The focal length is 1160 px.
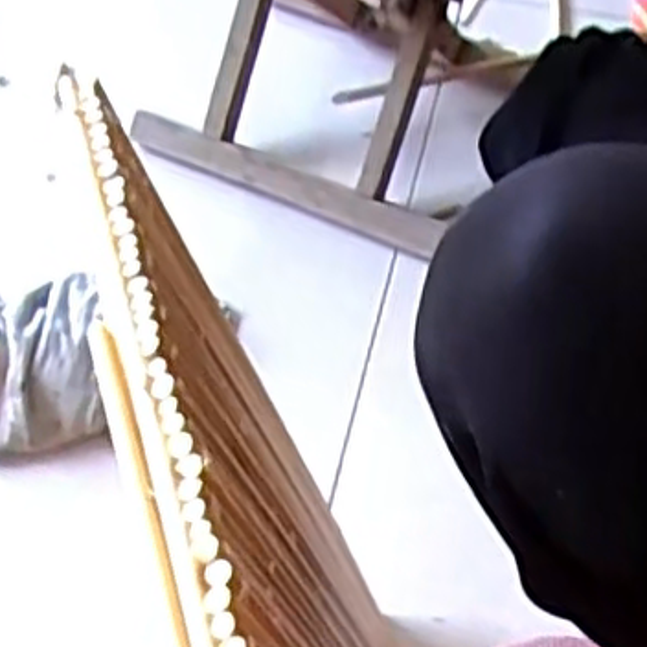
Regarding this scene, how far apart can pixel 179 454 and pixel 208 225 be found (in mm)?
652

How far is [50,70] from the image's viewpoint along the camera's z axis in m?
0.98

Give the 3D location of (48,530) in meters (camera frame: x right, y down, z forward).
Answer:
(-0.173, 0.131, 0.745)

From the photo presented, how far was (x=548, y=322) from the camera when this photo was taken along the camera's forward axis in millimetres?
301

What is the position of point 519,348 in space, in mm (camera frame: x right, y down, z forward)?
(52, 7, 303)

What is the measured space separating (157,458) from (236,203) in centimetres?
63.1

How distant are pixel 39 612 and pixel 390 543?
0.30 m

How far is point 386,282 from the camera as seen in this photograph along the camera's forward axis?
0.89 m

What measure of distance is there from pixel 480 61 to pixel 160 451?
2.462ft

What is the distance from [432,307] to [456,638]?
1.367 ft

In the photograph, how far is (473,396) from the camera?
1.063 ft

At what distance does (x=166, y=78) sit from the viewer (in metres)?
0.94

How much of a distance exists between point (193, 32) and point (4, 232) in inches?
8.52

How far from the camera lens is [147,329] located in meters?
0.33

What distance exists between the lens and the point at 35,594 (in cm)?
72.0

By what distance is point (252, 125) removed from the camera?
114.1 cm

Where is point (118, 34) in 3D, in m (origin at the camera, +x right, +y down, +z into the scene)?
(-0.165, -0.235, 0.967)

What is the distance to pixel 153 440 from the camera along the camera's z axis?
30.4cm
